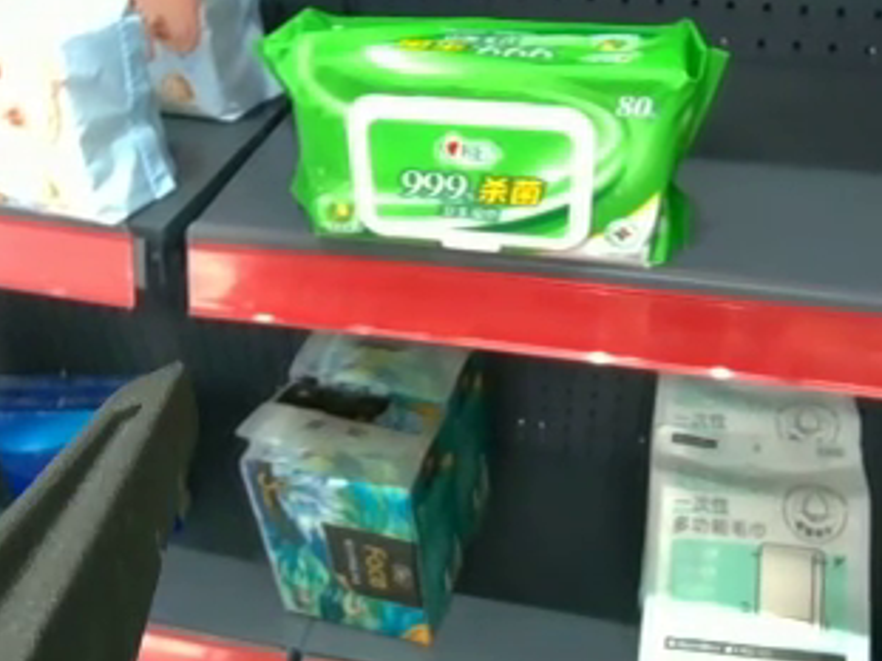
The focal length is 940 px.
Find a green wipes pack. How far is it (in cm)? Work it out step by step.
Position in the image: (492, 134)
Endpoints: (297, 136), (691, 143)
Size in the image = sqrt((691 - 297)**2 + (143 - 136)**2) = 394 px
True size ~ 18.1 cm
Depth = focal length * true size / size in the image = 940 * 18.1 / 394 = 43.2 cm
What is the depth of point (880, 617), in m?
0.79
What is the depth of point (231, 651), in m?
0.73
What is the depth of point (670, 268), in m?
0.46
